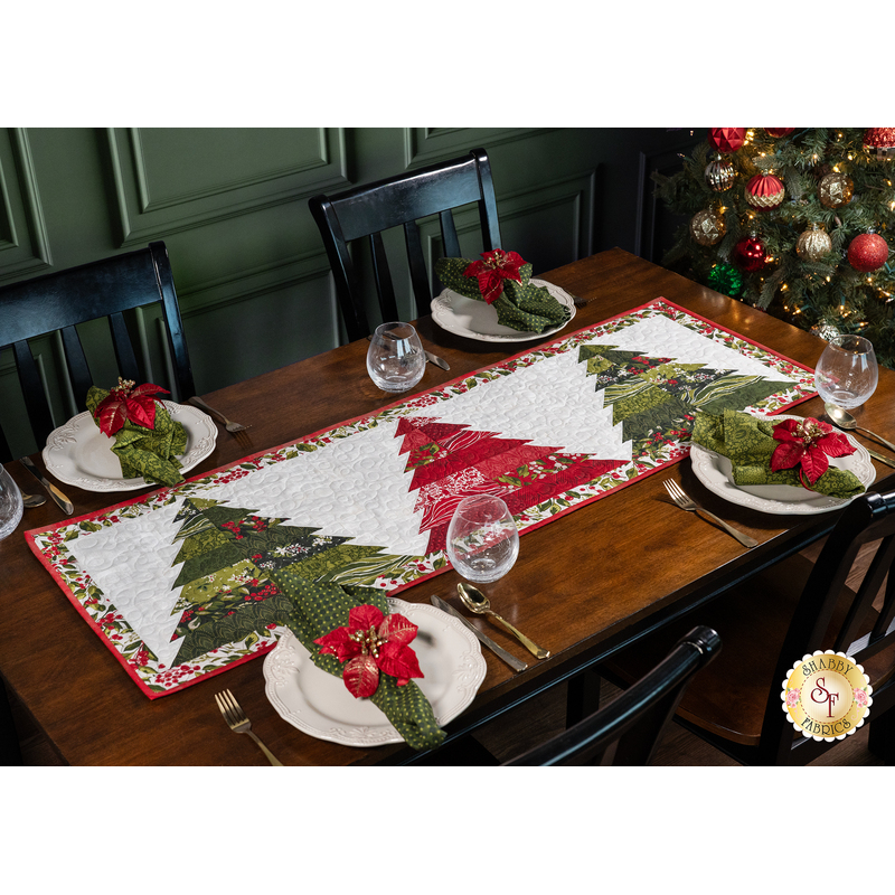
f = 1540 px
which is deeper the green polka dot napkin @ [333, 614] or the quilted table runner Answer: Farther: the quilted table runner
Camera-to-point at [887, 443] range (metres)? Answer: Maybe 2.20 m.
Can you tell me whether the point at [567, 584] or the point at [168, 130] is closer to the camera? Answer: It's the point at [567, 584].
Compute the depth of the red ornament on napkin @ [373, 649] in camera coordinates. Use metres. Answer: Roughly 1.79 m.
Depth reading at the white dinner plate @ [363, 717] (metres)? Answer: 1.78 m.
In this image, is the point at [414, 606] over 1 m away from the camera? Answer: Yes
